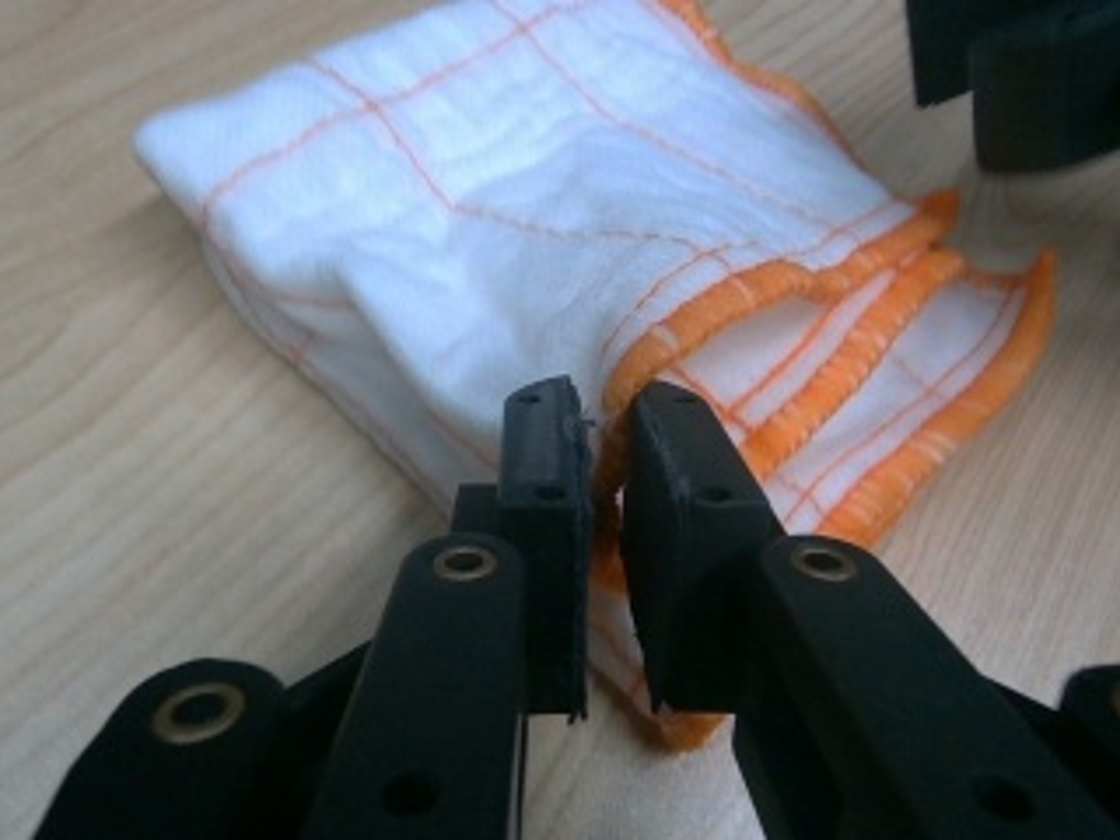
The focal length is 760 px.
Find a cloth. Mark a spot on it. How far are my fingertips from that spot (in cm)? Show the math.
Where the fingertips would meet: pixel (593, 471), depth ≈ 11.4 cm
Cloth: pixel (516, 197), depth ≈ 14.3 cm
Ahead = object depth - fingertip depth = 14.3 - 11.4 = 2.9 cm
Right of the fingertips ≈ -1.2 cm
Down from the fingertips ≈ -4.9 cm
Total distance = √(ahead² + right² + down²) = √(2.9² + (-1.2)² + (-4.9)²) = 5.8 cm
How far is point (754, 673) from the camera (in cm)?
7.2
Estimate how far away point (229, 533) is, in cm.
12.4
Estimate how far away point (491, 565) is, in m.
0.070
